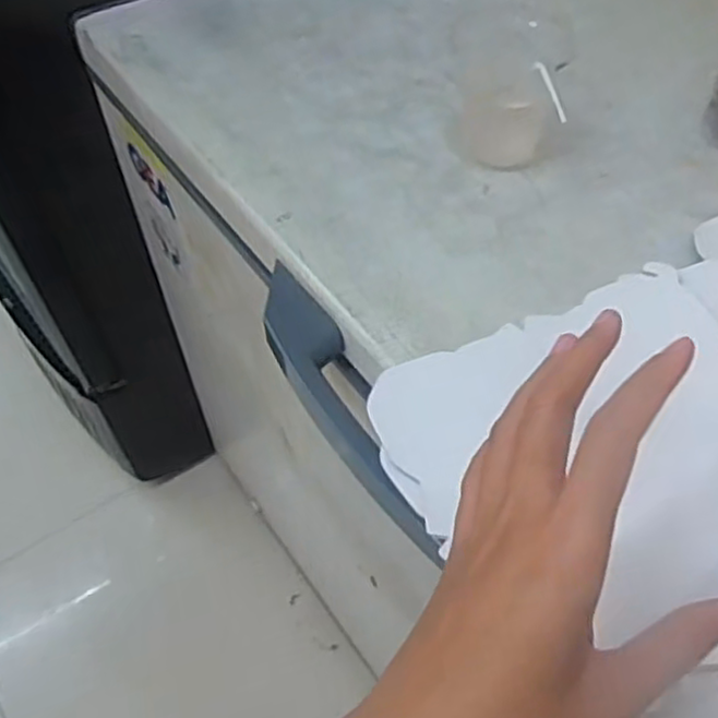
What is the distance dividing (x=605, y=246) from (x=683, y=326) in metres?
0.097

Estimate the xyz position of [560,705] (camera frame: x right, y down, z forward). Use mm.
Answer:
(55, 94, 201)

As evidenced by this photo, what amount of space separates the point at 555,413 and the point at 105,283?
855 mm

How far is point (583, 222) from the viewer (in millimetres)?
588

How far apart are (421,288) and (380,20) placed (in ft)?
1.152

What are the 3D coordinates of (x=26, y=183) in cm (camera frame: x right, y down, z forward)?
(-34.7, -18.3, 85.5)

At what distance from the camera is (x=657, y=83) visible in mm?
691

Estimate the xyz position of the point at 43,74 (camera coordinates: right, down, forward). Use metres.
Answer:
(-0.311, -0.282, 0.809)

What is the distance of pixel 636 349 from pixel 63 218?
0.681m

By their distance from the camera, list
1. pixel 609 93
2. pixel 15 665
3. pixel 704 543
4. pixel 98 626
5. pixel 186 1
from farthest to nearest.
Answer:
1. pixel 98 626
2. pixel 15 665
3. pixel 186 1
4. pixel 609 93
5. pixel 704 543

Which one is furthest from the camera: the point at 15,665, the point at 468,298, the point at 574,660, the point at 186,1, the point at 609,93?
the point at 15,665

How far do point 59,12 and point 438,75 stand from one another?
1.234 feet

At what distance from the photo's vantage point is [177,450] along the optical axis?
1279 millimetres

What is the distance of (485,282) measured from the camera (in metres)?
0.553

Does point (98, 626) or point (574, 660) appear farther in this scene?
point (98, 626)

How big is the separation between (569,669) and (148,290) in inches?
37.15

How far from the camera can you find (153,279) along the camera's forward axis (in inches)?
41.68

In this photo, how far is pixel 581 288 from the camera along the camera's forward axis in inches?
21.48

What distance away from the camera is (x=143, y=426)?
3.850ft

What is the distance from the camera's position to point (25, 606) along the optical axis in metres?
1.721

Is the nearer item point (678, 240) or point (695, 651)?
point (695, 651)

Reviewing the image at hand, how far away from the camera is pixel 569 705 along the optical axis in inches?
7.94

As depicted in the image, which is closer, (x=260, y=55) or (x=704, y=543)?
(x=704, y=543)
